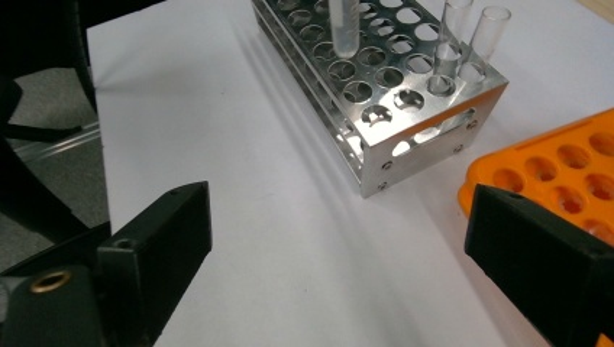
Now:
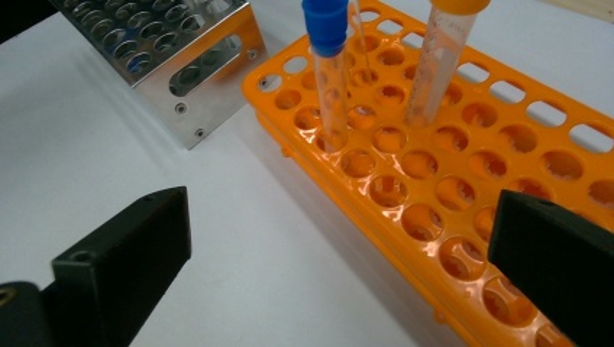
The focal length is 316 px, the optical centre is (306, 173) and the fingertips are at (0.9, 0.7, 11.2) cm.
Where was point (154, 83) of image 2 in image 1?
[387, 144]
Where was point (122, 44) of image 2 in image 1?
[354, 82]
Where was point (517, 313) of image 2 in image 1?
out of view
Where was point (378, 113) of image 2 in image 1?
out of view
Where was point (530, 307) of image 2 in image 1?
out of view
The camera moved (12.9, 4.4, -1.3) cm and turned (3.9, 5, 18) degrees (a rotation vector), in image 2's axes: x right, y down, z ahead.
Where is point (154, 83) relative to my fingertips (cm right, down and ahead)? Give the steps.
Same point in image 1: (387, 144)
Lens distortion: small
Corrected for the turn = (387, 144) rotated by (-3.9, -5, -18) degrees = (349, 147)
Disparity in x = 349 - 154 = 195 px
Pixels from centre = 349 - 306 = 43 px
Depth = (focal length * move right - pixels from centre * move ahead) / disparity = (316 * 12.9 - 43 * (-1.3)) / 195 = (4076.4 - (-55.9)) / 195 = 4132.3 / 195 = 21.2 cm
Right of the camera = (x - centre x) * depth / focal length = (154 - 306) * 21.2 / 316 = -10.2 cm
Down from the camera = (y - centre y) * depth / focal length = (83 - 173) * 21.2 / 316 = -6.0 cm
From the fingertips = (right, down, depth) - fingertips = (-10.2, -6.0, 21.2) - (0.9, 0.7, 11.2) = (-11.1, -6.7, 10.0) cm
If I closed now, would that point be between the fingertips? no
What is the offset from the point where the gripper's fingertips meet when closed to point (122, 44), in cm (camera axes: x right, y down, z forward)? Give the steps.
Same point in image 1: (354, 82)
Lens distortion: small
Corrected for the turn = (354, 82) rotated by (-3.9, -5, -18) degrees = (300, 99)
Disparity in x = 300 - 122 = 178 px
Pixels from centre = 300 - 306 = -6 px
Depth = (focal length * move right - pixels from centre * move ahead) / disparity = (316 * 12.9 - (-6) * (-1.3)) / 178 = (4076.4 - 7.8) / 178 = 4068.6 / 178 = 22.9 cm
Right of the camera ≈ -13.5 cm
Down from the camera ≈ -9.5 cm
From the fingertips = (right, down, depth) - fingertips = (-13.5, -9.5, 22.9) - (0.9, 0.7, 11.2) = (-14.4, -10.2, 11.7) cm
If I closed now, would that point be between the fingertips? no
